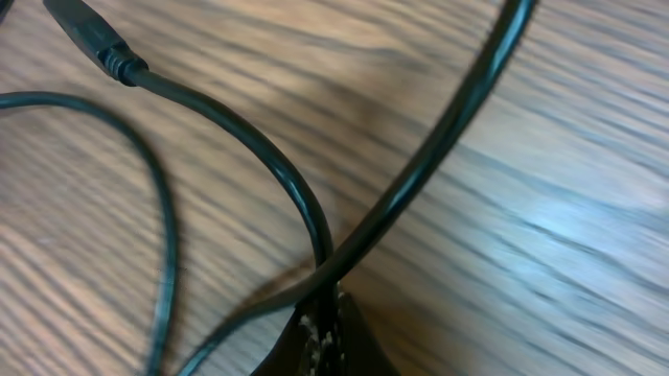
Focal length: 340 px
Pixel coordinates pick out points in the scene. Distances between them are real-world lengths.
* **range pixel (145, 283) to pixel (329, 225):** 0.07m.
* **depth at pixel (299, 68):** 0.11m.
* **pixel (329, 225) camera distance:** 0.11m.
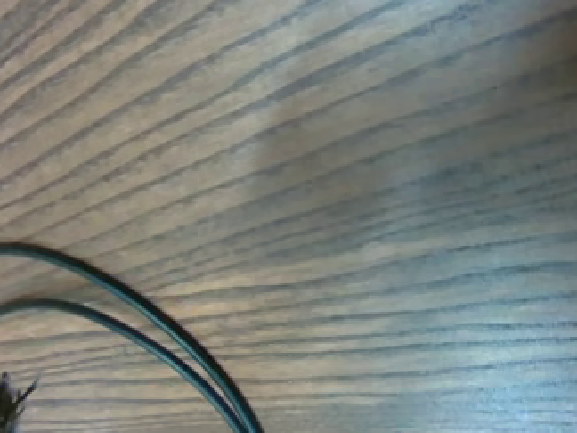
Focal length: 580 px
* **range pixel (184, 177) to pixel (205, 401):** 0.09m.
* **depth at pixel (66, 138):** 0.19m.
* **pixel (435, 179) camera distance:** 0.15m.
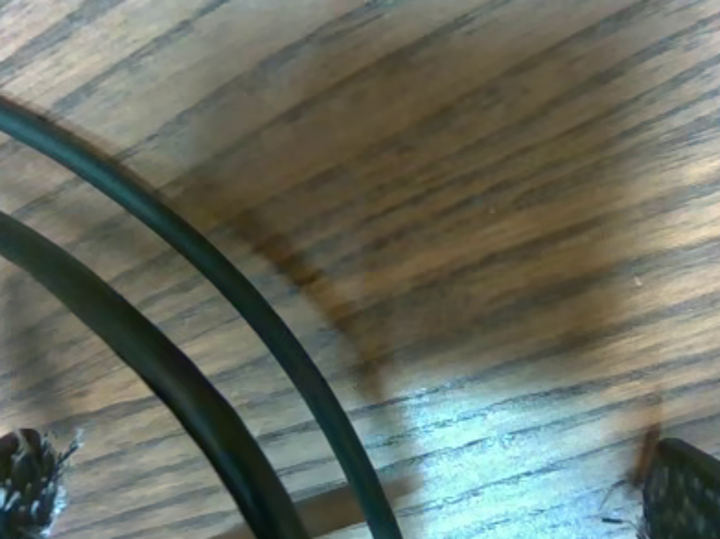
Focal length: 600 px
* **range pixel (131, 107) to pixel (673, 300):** 0.09m.
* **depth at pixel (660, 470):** 0.09m.
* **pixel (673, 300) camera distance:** 0.09m.
